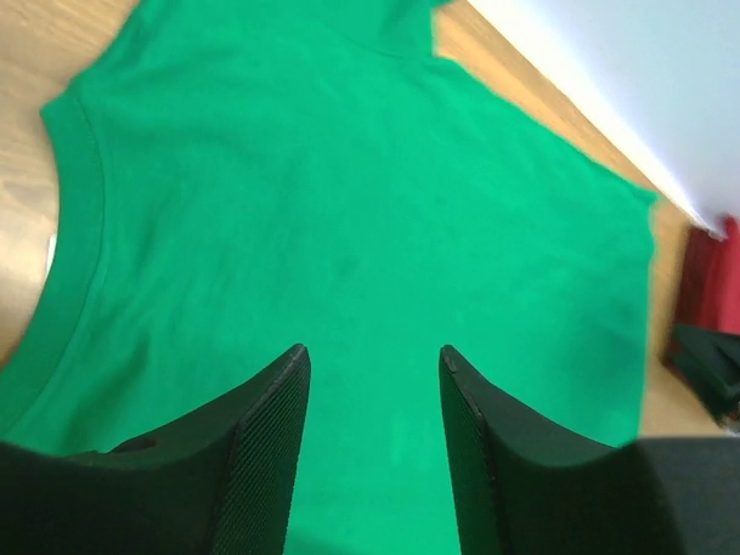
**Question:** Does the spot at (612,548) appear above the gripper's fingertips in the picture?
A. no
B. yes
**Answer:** A.

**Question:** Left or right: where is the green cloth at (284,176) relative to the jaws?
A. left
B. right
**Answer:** A.

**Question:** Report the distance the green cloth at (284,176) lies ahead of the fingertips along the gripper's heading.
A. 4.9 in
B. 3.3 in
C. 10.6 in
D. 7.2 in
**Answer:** D.

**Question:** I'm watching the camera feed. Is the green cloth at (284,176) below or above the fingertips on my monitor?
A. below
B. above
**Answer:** B.

